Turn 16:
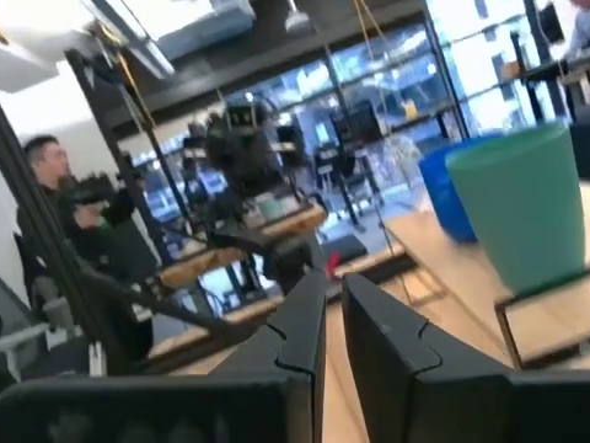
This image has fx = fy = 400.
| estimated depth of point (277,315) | 8 cm |
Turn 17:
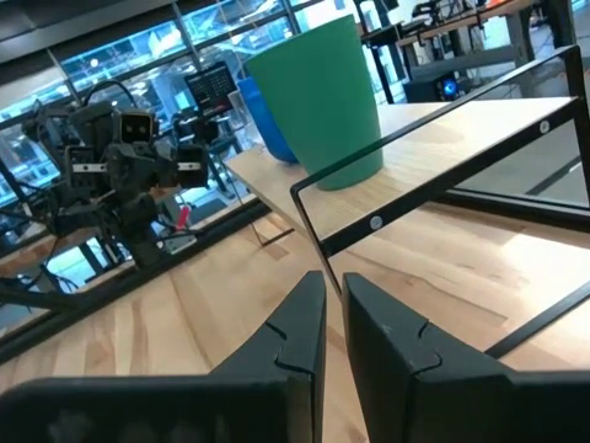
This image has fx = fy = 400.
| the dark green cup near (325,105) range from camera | 25 cm |
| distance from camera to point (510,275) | 35 cm |
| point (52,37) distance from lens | 353 cm |
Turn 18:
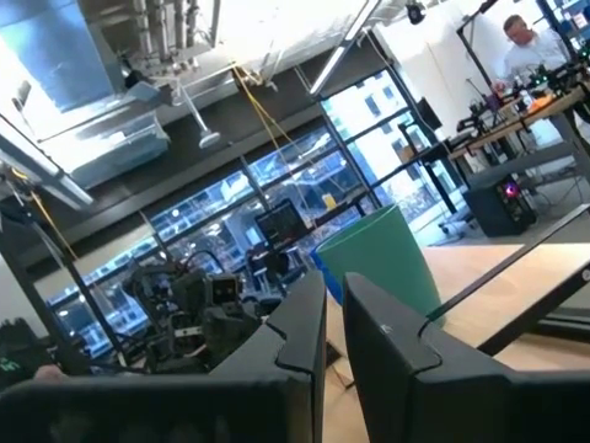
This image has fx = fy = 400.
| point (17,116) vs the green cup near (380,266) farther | Point (17,116) |
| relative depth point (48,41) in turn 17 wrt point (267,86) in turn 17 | 327 cm |
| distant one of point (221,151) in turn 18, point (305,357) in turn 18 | Point (221,151) in turn 18 |
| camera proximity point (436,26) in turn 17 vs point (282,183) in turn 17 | Point (282,183) in turn 17 |
